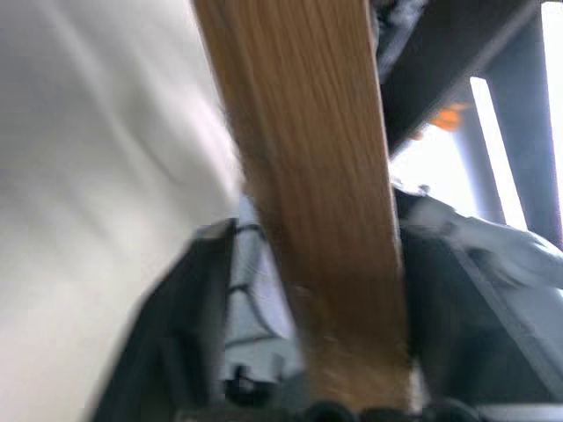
The range from the camera to point (61, 218) is seventeen centimetres.
Relative to point (266, 28), point (79, 193) is further back by twelve centimetres.
The image puts point (364, 226) at a depth of seven centimetres.
The estimated distance from point (272, 174) to point (79, 193) is fifteen centimetres.
distance from point (364, 226) to point (61, 218) is roughly sixteen centimetres
Looking through the camera, point (272, 174) is about seven centimetres away.
Going straight from point (414, 305) to point (266, 28) covers seven centimetres.
